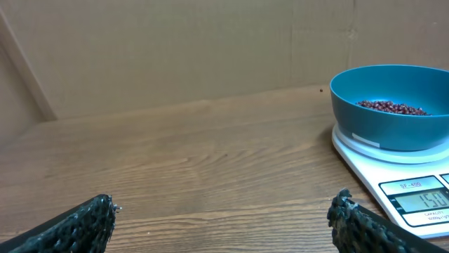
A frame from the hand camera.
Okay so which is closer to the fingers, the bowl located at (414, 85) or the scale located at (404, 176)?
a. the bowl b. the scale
b.
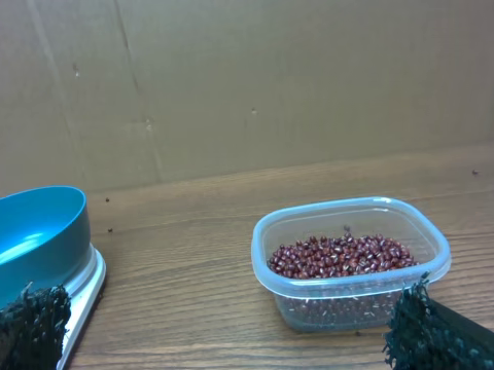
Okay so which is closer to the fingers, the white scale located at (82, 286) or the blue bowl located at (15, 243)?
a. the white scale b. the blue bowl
a.
